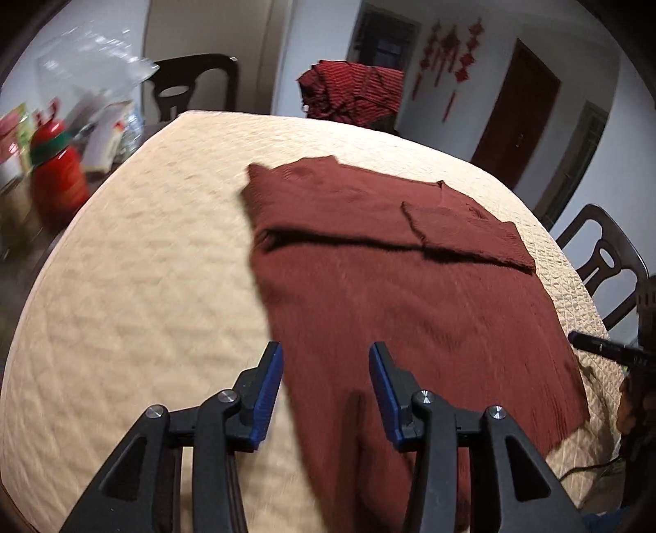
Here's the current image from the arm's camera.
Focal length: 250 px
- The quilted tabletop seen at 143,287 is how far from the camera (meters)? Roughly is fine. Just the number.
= 0.15
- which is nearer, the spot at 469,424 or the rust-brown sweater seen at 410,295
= spot at 469,424
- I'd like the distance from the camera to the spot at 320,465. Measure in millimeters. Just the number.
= 101
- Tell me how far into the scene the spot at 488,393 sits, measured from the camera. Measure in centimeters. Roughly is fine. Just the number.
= 14
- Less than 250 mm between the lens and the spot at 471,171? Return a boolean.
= false
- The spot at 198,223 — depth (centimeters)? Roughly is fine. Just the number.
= 20
